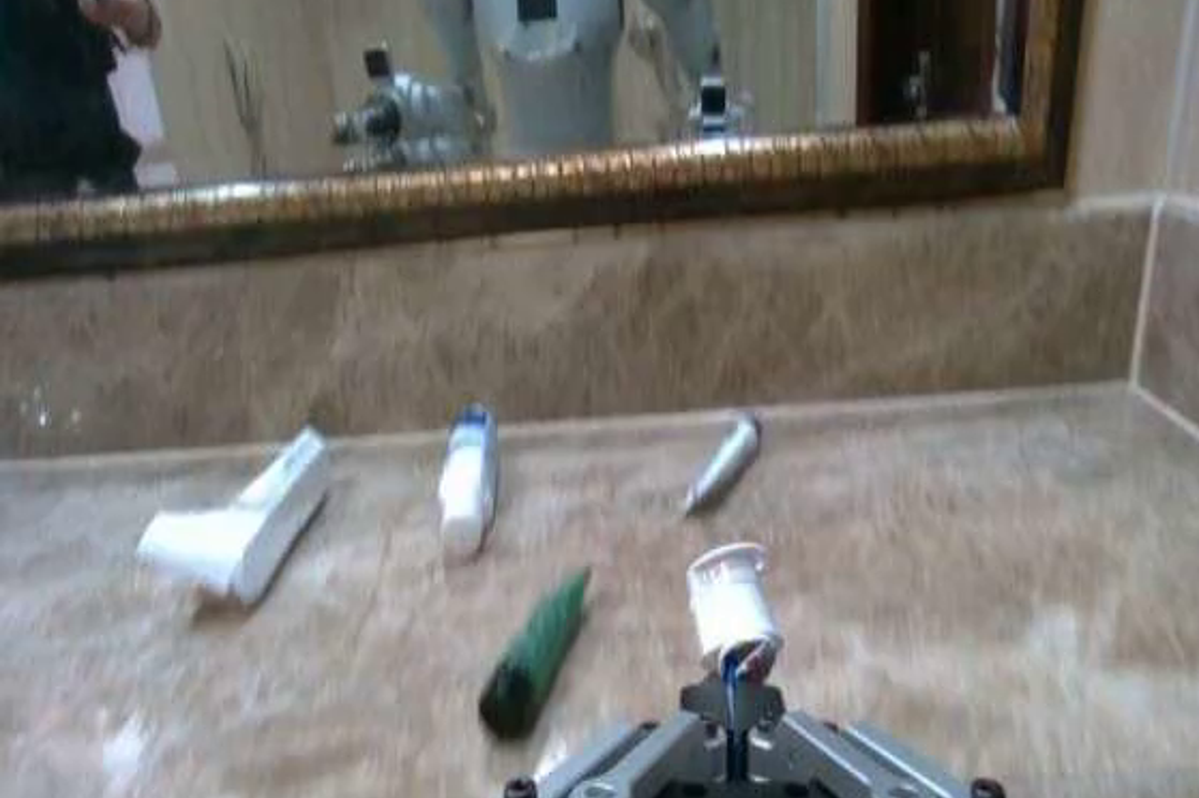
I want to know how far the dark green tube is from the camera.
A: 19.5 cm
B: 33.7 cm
B

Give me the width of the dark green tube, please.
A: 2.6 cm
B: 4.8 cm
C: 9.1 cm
A

